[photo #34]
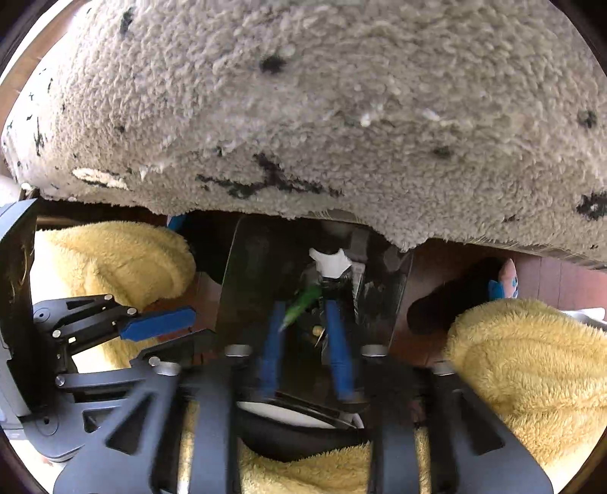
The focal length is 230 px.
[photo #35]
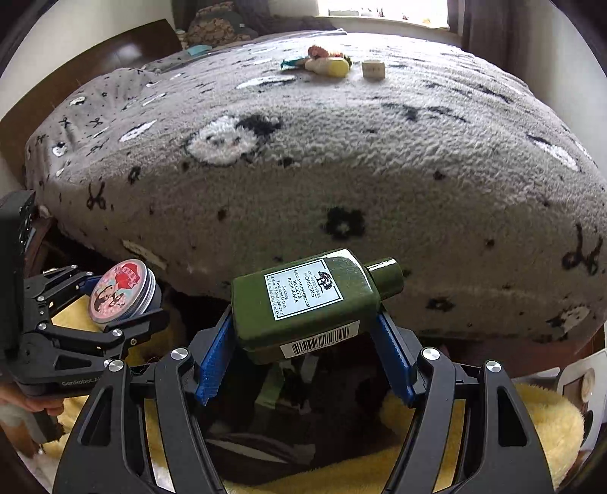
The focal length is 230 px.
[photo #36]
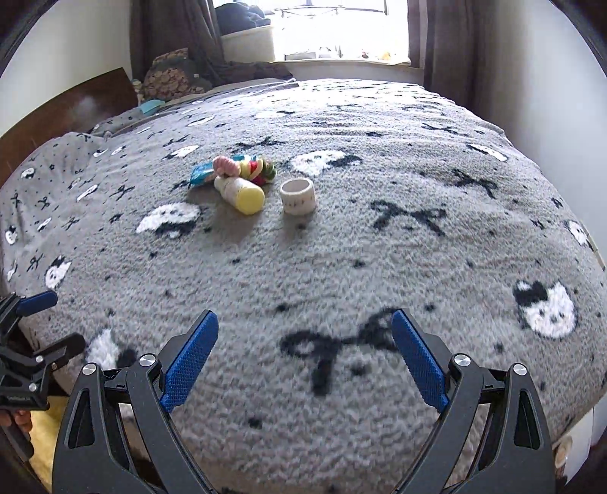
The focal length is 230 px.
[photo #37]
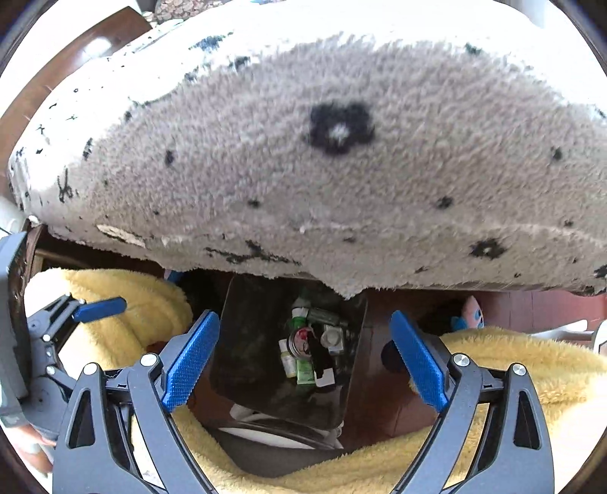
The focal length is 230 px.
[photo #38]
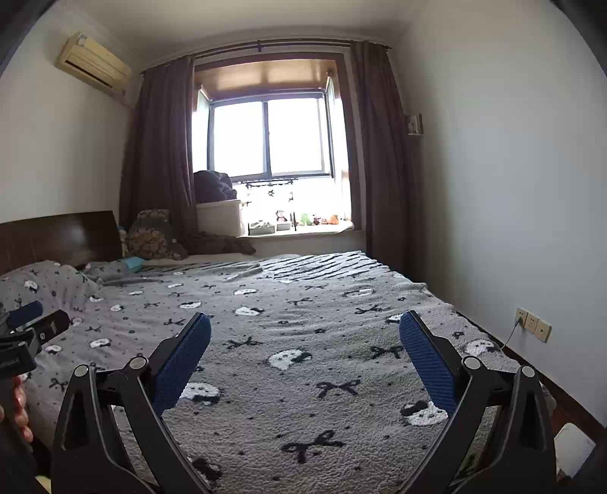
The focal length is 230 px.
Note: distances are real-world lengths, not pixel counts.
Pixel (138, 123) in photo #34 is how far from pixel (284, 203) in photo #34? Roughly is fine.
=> Straight line: 11 centimeters.
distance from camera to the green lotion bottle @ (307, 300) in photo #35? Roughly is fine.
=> I'd say 10 centimeters.
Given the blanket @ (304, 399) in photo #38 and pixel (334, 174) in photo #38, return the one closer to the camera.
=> The blanket @ (304, 399) in photo #38 sits closer.
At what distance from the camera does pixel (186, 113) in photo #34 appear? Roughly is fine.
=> Depth: 8 centimeters.
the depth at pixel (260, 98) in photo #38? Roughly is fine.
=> Roughly 235 centimeters.
